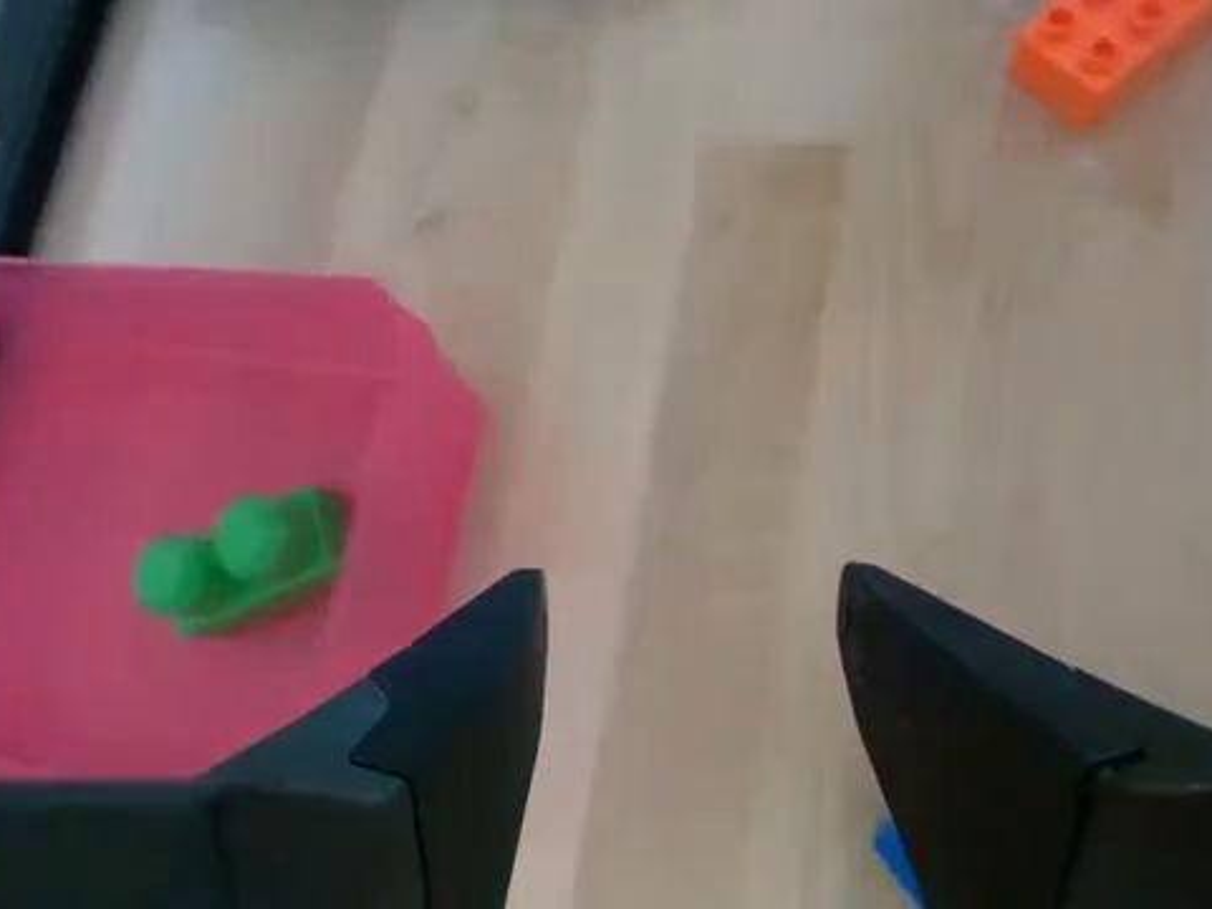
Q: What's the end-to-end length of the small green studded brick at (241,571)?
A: About 2.7 inches.
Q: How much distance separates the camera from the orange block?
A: About 9.0 inches.
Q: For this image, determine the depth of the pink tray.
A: About 12.7 inches.
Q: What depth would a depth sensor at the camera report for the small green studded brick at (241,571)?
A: About 10.3 inches.
